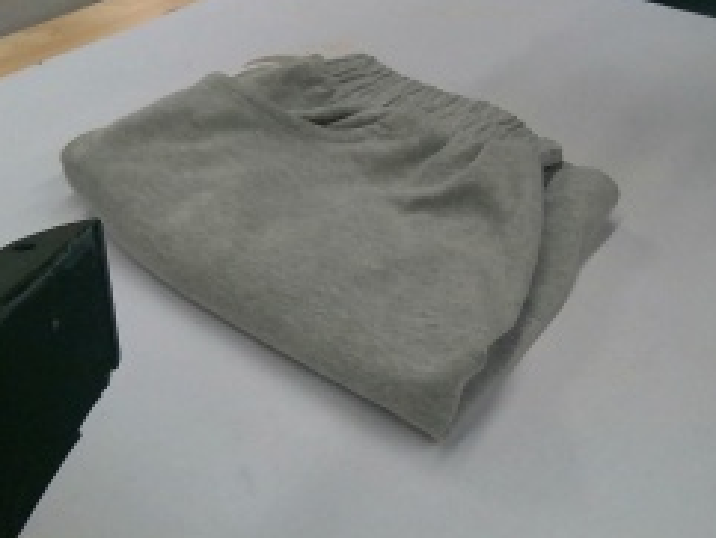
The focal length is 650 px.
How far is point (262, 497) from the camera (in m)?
0.22
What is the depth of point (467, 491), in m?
0.22
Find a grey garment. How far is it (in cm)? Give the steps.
Location: (343, 200)
Edge pixels: (160, 101), (549, 319)
Span in pixels = sqrt((549 - 160)^2 + (319 - 101)^2) = 446 px
Real span ≈ 21.2 cm
Depth = focal length * real span / span in pixels = 650 * 21.2 / 446 = 30.9 cm
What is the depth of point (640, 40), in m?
0.50
